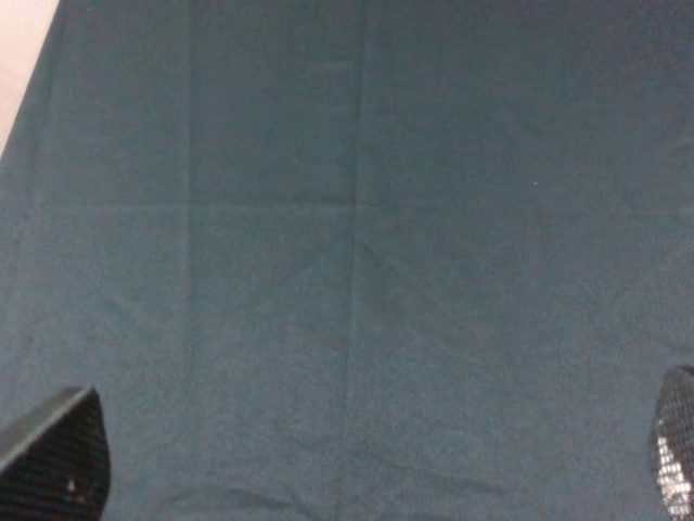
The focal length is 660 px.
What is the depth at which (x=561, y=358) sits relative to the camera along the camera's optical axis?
34.7 centimetres

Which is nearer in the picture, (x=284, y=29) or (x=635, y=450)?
(x=635, y=450)

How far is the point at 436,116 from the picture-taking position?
416 millimetres

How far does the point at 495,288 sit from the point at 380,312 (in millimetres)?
66

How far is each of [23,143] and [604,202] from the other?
0.36m

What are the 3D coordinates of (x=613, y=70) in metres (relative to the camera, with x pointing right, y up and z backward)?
(0.164, 0.122, -0.418)

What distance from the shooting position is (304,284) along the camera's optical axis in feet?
1.23

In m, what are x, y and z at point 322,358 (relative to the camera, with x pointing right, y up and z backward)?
(-0.016, -0.050, -0.350)

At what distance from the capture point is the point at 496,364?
0.35 metres

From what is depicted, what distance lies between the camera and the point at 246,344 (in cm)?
35.5

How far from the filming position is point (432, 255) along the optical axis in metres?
0.38

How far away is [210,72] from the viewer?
44.1 centimetres

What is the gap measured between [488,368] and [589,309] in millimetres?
66

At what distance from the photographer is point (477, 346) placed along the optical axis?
35.2 cm

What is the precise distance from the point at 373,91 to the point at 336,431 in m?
0.22

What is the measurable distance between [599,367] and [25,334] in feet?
1.00

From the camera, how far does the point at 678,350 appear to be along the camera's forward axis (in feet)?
1.14

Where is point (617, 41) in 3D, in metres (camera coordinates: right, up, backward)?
(0.169, 0.142, -0.424)

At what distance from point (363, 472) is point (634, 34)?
322 mm
